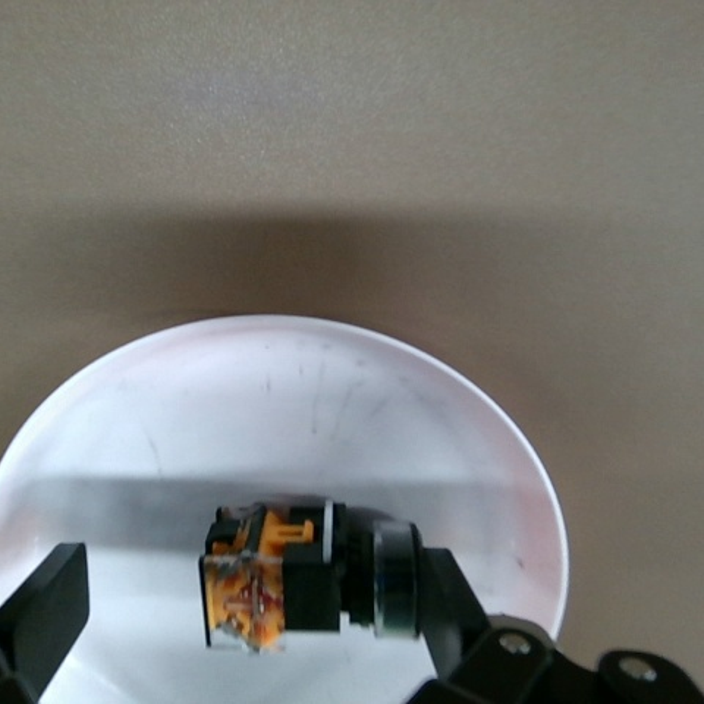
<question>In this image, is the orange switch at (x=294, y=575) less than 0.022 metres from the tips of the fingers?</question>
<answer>yep</answer>
